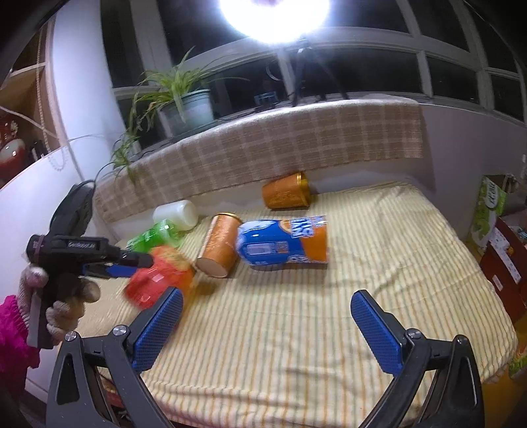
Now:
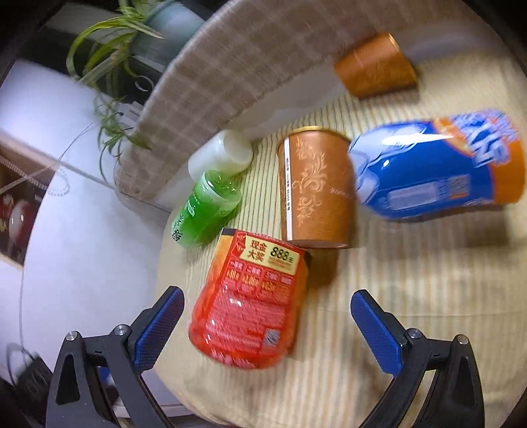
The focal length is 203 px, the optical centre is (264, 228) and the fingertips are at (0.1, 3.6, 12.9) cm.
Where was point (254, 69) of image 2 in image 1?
[220, 171]
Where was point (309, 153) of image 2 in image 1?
[222, 224]
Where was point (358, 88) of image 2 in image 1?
[270, 203]
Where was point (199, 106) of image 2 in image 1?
[180, 177]
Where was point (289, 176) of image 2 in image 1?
[209, 232]
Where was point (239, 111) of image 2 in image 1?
[201, 193]
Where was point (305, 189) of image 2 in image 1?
[214, 238]
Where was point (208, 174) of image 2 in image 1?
[167, 221]
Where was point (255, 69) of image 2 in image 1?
[221, 172]
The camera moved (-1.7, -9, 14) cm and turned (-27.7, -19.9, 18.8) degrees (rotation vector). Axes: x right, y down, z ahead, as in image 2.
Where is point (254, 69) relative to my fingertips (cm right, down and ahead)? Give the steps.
Match in image 1: (220, 171)
Lens distortion: too large to triangulate
Estimated depth ≈ 19.8 cm
Right of the camera ≈ -1.4 cm
Down from the camera ≈ -20.2 cm
Offset = (right, down, depth) - fingertips = (-1.4, -20.2, 19.8) - (0.1, 3.6, 12.9) = (-1.5, -23.8, 6.9) cm
Between the fingers? no
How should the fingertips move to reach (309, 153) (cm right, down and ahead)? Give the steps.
Match in image 1: (222, 224)
Lens distortion: too large to triangulate
Estimated depth ≈ 13.6 cm
Right of the camera ≈ 3.2 cm
Down from the camera ≈ -5.4 cm
Offset = (right, down, depth) - fingertips = (3.2, -5.4, 13.6) - (0.1, 3.6, 12.9) = (3.1, -9.0, 0.7) cm
Between the fingers? no
